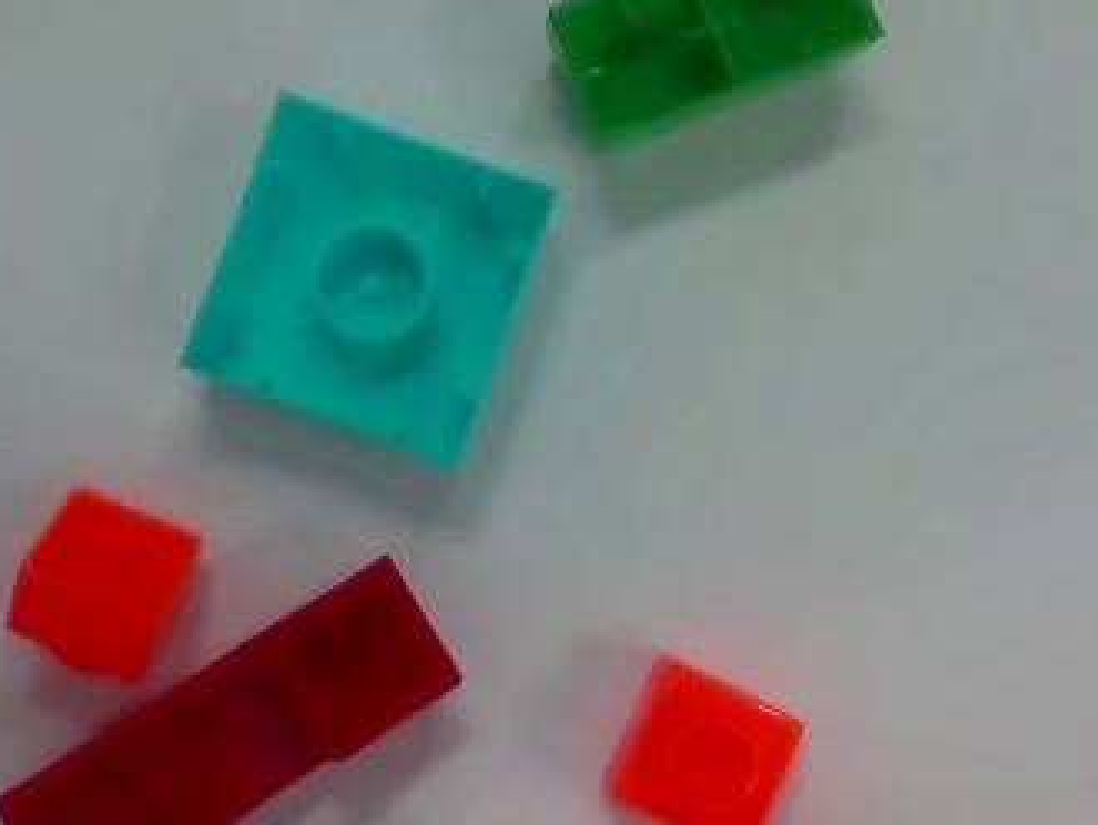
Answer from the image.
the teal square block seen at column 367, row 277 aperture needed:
32mm.
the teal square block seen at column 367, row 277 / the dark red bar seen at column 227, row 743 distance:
51mm.
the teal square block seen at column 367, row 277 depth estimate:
220mm.
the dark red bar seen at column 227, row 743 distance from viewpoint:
213mm.
